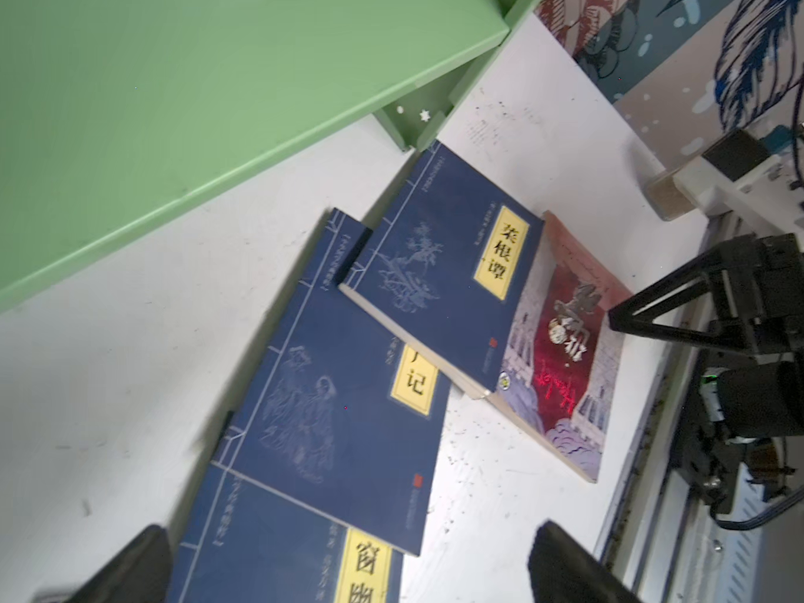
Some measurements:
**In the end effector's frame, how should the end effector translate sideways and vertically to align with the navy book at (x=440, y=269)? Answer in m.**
Right by 0.070 m; down by 0.021 m

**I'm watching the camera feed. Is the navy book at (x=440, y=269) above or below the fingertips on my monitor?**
Above

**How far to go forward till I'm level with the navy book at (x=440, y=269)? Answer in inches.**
8.8 in

